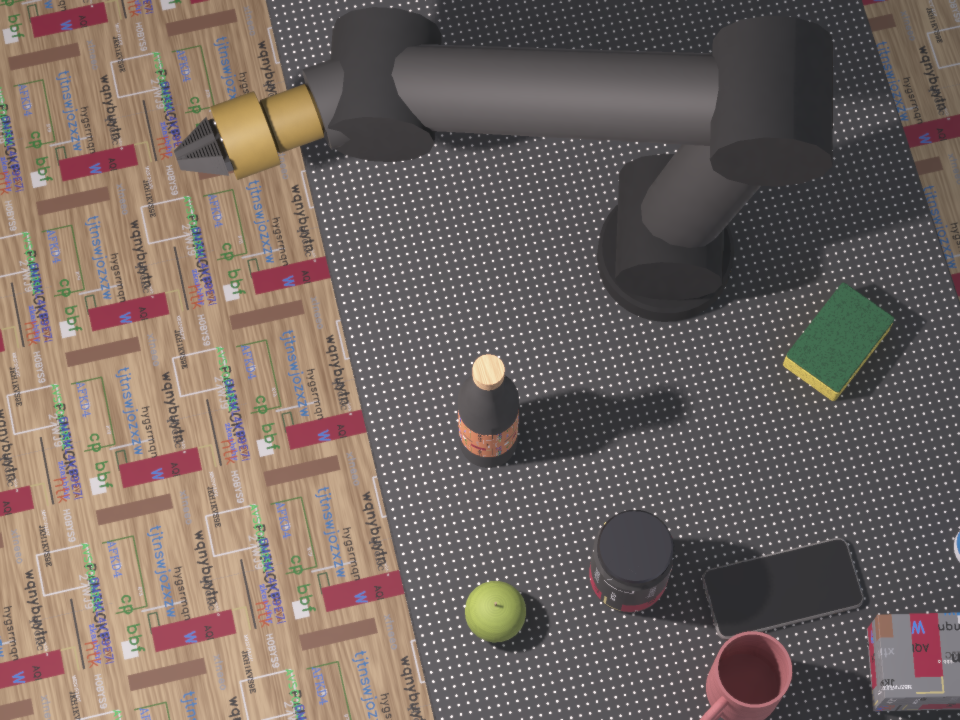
**how far between the phone near (783,588) and the sponge near (838,341)
(Unit: feet) Number only.**
0.9

**Straight-line distance, the jar near (631,561) to the bottle near (488,414)? (Unit: feet) Number only.**
0.6

**What distance is the jar near (631,561) from the camera at? (Unit: feet) Number only.**
7.4

**Estimate how far from the lens the sponge near (838,341) is. (Unit: feet) Number only.**
7.9

**Tell me the distance between point (384,113) and point (957,81). (Unit: feet) Number only.**
4.2

**20 ft — is point (957,81) closer than that to the camera? (yes/no)**
Yes.

**Estimate how far from the lens point (339,569) is. (Unit: feet) Number only.**
10.0

